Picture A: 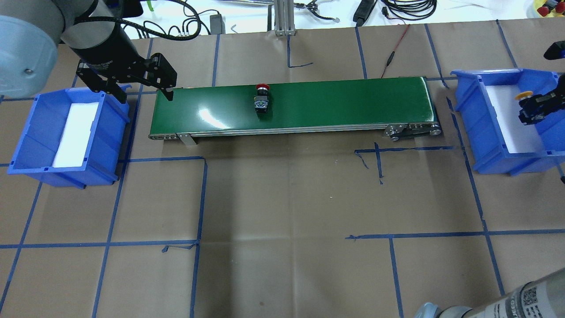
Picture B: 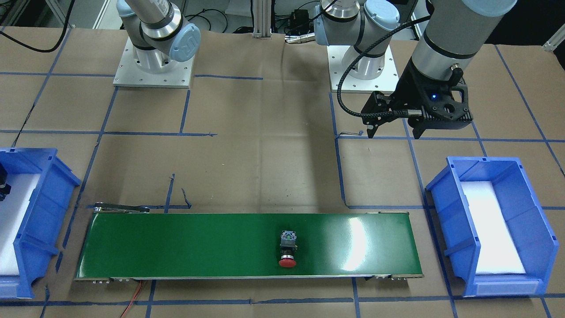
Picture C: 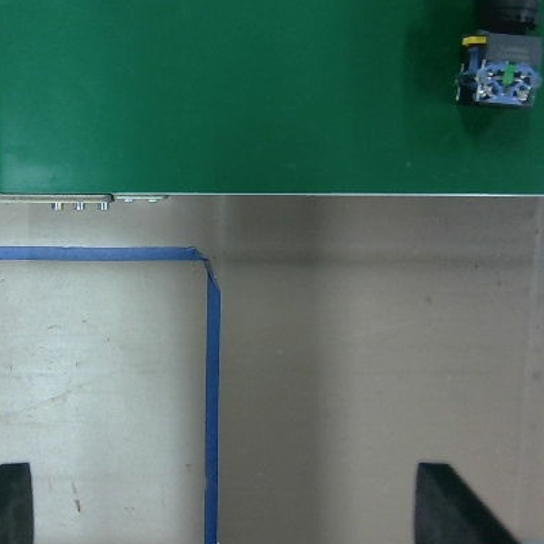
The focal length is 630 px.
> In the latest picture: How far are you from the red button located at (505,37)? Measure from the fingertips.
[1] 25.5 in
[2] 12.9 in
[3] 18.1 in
2
